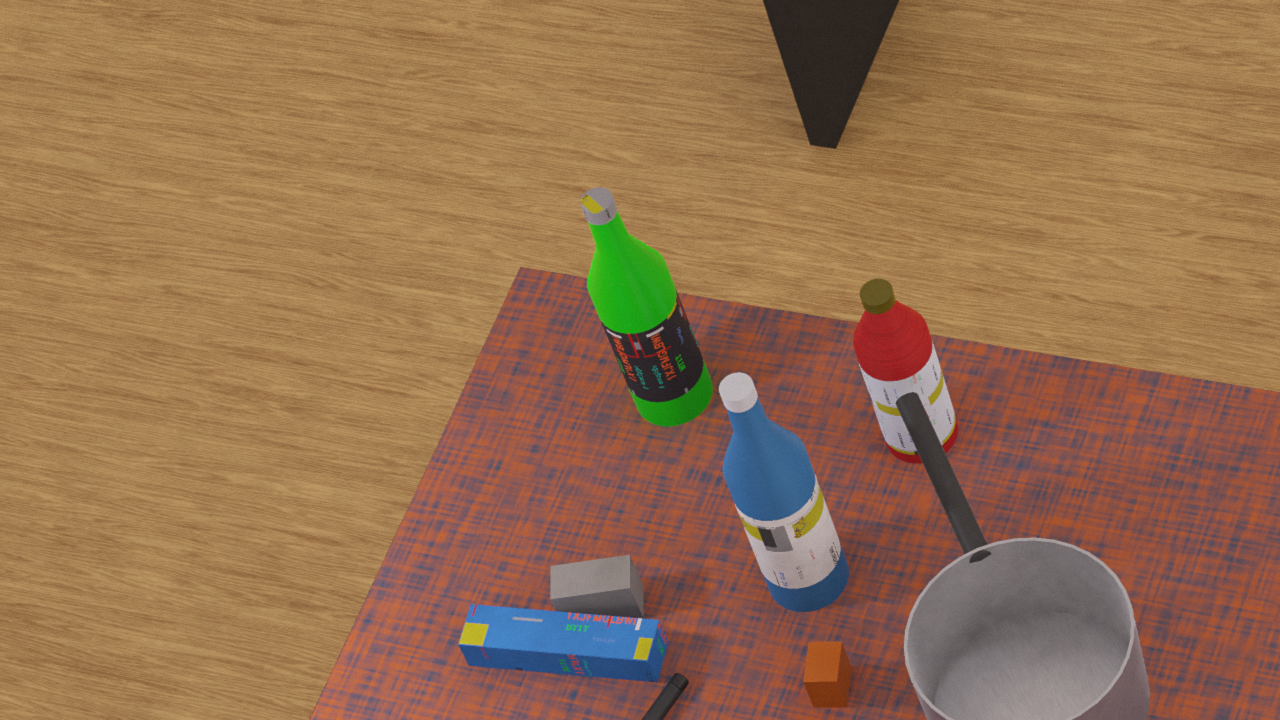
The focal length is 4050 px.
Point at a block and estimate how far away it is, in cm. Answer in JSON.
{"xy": [598, 587], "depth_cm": 368.9}
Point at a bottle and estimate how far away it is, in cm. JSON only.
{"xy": [780, 504], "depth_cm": 354.7}
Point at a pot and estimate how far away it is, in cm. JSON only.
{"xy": [1018, 621], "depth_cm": 361.6}
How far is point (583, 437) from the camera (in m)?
3.86
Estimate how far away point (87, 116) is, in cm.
553.1
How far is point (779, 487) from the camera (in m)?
3.53
